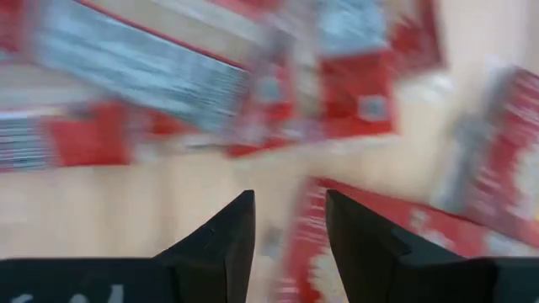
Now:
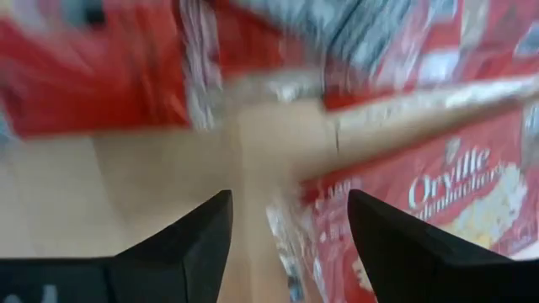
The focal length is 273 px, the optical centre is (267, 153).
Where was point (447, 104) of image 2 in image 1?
[341, 154]
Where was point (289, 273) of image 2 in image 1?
hidden
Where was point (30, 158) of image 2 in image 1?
[65, 177]
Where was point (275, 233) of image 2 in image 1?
hidden
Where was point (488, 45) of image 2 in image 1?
[334, 114]
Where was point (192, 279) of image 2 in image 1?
on the gripper
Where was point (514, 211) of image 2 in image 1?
hidden
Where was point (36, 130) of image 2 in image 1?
[59, 162]
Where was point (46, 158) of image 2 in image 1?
[72, 177]
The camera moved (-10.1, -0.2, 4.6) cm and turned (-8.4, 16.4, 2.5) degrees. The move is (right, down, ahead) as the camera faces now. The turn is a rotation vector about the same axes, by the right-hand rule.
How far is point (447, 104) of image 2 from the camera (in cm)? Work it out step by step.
In image 1: (341, 154)
Lens distortion: small
Without the rotation = (341, 154) rotated by (8.4, -16.4, -2.5) degrees = (260, 113)
Disparity in x = 260 - 447 = -187 px
Pixels from centre = 260 - 267 = -7 px
Depth = (focal length * move right - pixels from centre * move ahead) / disparity = (273 * (-10.1) - (-7) * 4.6) / (-187) = (-2757.3 - (-32.2)) / (-187) = -2725.1 / (-187) = 14.6 cm
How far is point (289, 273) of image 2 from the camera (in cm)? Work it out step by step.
In image 1: hidden, so can't triangulate
Depth ~ 13.5 cm
